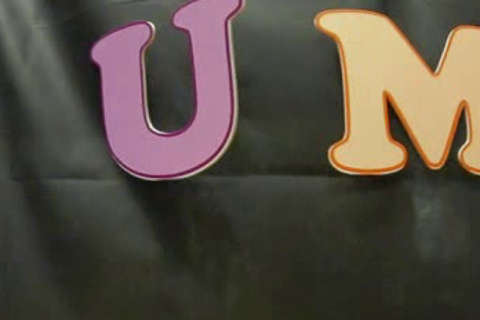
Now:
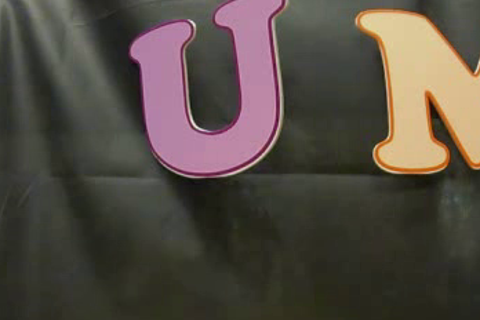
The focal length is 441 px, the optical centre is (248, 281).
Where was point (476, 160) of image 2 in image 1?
[434, 160]
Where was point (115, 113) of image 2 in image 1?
[75, 116]
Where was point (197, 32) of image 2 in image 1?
[156, 34]
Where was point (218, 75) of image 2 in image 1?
[175, 76]
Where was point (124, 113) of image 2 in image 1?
[84, 115]
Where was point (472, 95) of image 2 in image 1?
[432, 95]
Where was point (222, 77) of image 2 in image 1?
[179, 79]
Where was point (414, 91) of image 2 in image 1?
[372, 91]
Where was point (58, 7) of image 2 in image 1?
[24, 9]
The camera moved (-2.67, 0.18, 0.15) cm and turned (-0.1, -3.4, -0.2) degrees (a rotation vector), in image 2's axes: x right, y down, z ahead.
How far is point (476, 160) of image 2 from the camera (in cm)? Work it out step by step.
Same point in image 1: (434, 160)
Lens distortion: too large to triangulate
Depth by eye ~ 56.4 cm
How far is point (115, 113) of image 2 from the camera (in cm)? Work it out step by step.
Same point in image 1: (75, 116)
Lens distortion: too large to triangulate
Depth by eye ~ 65.5 cm
